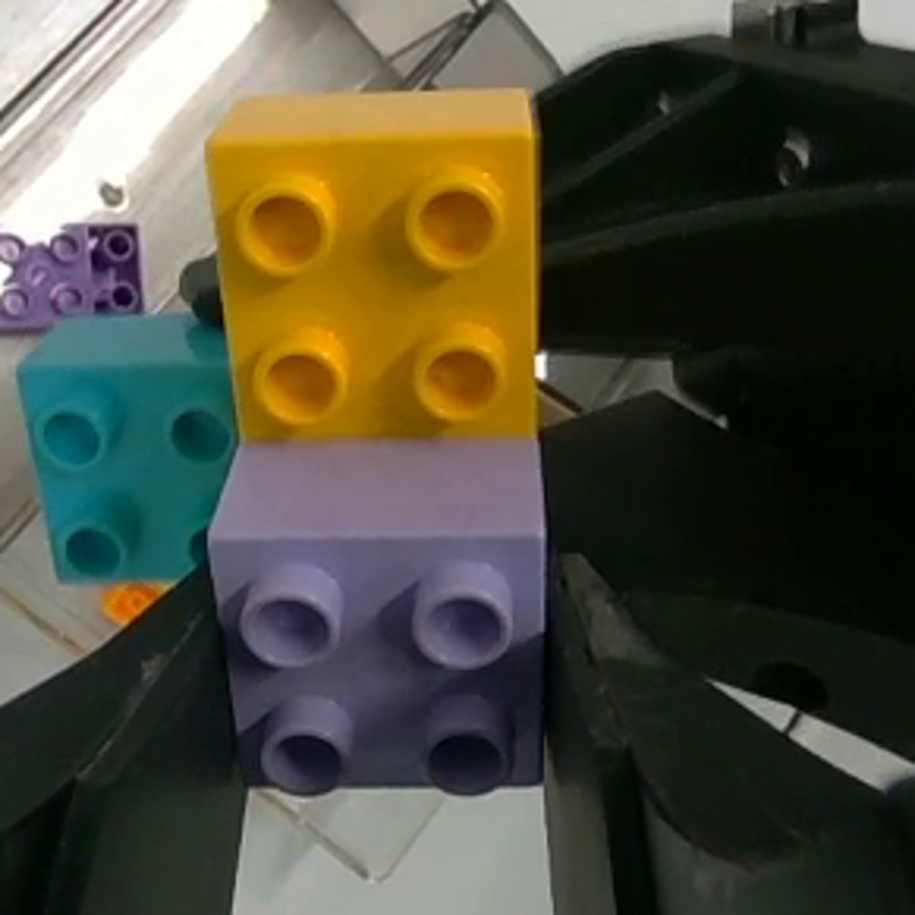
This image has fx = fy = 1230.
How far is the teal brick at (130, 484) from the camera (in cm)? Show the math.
Actual size ≈ 3.2 cm
Edges: (124, 320), (134, 577)
Size in the image = √((134 - 124)² + (577 - 320)²) = 257 px
Depth = focal length × actual size / size in the image = 1230 × 3.2 / 257 = 15.3 cm
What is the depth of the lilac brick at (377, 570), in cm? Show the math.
Actual size ≈ 3.5 cm
Edges: (375, 440), (381, 783)
Size in the image = √((381 - 375)² + (783 - 440)²) = 343 px
Depth = focal length × actual size / size in the image = 1230 × 3.5 / 343 = 12.6 cm
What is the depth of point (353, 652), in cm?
11.9
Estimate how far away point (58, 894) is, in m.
0.074
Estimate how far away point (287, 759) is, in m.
0.124
